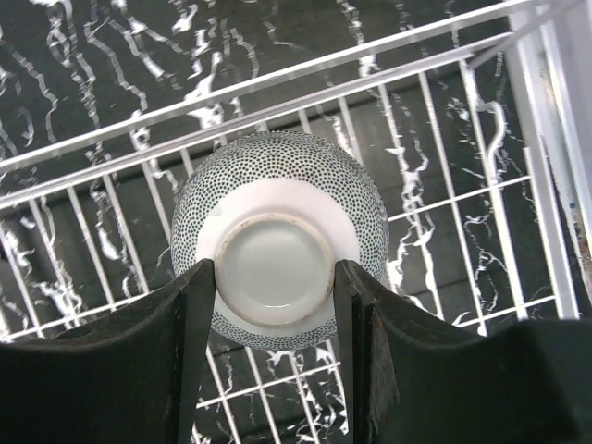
(1) Tell which is farther away: the spot at column 412, row 264 or the spot at column 326, row 145.
Solution: The spot at column 412, row 264
(2) Estimate the distance that separates the spot at column 26, row 104 and the spot at column 559, row 46. (Unit: centimeters)
Solution: 41.5 cm
(3) How far is the spot at column 26, row 104 from me, looking through this camera? (Unit: centimeters)
Solution: 26.9 cm
(4) Along the viewing direction, how far away is the spot at column 462, row 238? (Unit: centimeters)
Solution: 28.1 cm
